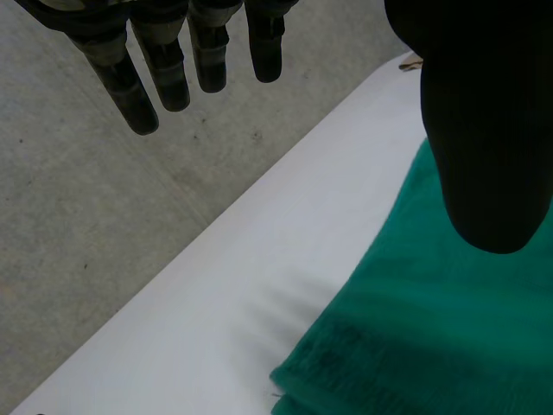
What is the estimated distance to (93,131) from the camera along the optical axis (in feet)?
1.933

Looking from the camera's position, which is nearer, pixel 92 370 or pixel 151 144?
pixel 92 370

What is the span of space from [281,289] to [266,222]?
0.570 feet

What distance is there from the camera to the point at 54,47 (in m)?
0.556

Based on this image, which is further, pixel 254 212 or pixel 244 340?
pixel 254 212

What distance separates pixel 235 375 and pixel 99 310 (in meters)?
0.427

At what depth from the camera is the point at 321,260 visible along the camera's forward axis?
0.340 metres

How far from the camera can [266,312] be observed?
328 millimetres

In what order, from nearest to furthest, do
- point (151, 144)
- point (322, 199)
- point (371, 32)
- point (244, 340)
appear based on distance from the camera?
1. point (244, 340)
2. point (322, 199)
3. point (151, 144)
4. point (371, 32)

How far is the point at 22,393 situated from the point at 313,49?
0.890m

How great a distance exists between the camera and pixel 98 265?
1.973 feet

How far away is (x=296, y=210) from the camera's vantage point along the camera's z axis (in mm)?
473

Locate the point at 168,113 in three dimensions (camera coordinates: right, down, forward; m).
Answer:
(-0.210, -0.186, 0.650)

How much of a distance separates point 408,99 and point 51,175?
0.605 m

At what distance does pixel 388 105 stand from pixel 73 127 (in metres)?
0.545

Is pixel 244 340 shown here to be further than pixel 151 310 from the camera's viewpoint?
No

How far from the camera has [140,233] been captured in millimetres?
634

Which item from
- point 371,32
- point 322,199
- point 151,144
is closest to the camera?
point 322,199

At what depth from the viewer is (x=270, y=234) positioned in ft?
1.525

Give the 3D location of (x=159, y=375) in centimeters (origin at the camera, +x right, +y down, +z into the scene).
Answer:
(-12.4, 17.4, 35.6)

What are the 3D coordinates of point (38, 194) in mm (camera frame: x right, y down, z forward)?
(-393, -26, 553)

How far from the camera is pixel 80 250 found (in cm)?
58.6

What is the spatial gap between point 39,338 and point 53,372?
0.211 ft
